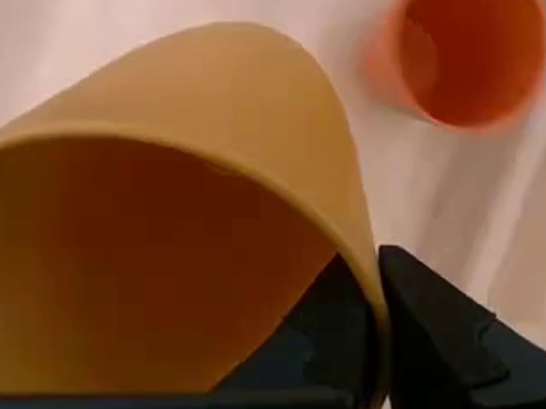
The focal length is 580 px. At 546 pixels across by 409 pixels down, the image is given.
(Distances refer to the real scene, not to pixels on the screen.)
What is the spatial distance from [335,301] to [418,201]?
0.298 m

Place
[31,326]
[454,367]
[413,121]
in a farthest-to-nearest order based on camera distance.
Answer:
[413,121] → [31,326] → [454,367]

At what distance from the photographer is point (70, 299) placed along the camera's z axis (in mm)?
131

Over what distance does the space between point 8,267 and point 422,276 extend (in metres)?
0.083

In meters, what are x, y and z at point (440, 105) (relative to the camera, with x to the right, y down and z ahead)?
(0.099, -0.058, 0.331)

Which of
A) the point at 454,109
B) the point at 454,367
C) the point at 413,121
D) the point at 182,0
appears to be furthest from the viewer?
the point at 413,121

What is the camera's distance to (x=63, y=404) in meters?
0.035

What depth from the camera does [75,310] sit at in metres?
0.131

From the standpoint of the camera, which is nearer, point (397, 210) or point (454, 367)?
point (454, 367)

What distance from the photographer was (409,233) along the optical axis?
368 mm

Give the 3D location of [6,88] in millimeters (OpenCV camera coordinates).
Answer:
(-146, -65, 326)

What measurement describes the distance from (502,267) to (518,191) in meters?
0.053

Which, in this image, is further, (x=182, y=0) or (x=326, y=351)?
(x=182, y=0)

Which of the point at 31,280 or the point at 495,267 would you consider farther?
the point at 495,267

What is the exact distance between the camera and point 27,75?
1.072 ft

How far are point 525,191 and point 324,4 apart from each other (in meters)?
0.180

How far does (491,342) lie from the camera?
0.066 m

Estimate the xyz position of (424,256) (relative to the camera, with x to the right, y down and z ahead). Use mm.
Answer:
(99, 34, 371)

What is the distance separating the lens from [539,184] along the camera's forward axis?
0.372 m

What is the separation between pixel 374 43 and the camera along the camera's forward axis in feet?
1.052

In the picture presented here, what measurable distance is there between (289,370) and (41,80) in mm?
308

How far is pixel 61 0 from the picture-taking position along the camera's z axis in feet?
1.055

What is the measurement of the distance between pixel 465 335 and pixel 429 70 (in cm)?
30.7
